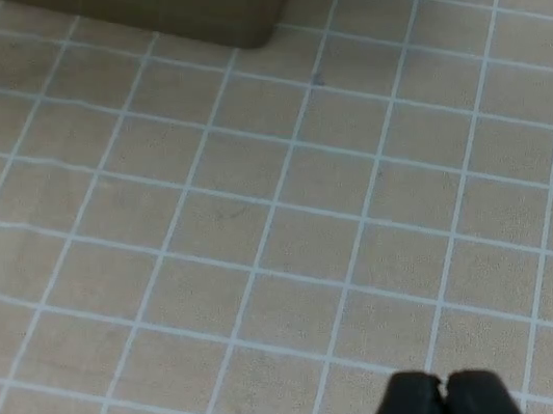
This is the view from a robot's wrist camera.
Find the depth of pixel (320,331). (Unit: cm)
I'd say 46.6 centimeters.
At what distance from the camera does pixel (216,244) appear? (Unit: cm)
I'd say 49.5 centimeters.
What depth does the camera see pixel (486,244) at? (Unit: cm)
The depth is 48.1 centimeters.
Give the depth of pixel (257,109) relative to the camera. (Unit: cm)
About 53.5 centimeters.
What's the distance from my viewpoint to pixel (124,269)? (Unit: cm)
49.3 centimeters.
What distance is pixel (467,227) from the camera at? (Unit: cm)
It's roughly 48.6 centimeters from the lens.
